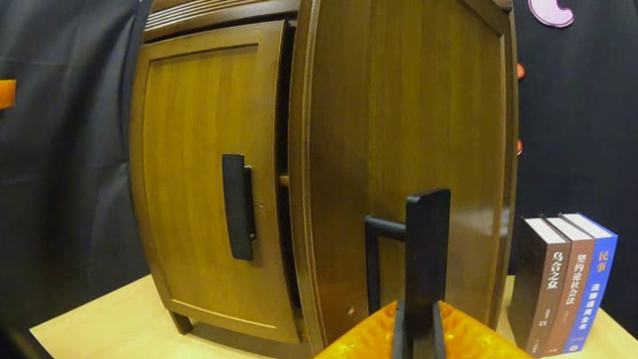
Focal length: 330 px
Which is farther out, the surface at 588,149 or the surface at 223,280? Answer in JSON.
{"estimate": "surface at 588,149"}

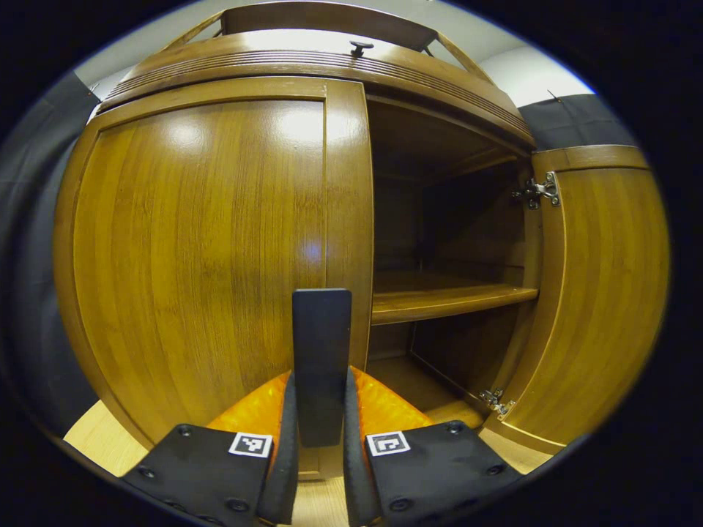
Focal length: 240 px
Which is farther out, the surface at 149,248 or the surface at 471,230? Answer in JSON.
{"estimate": "surface at 471,230"}

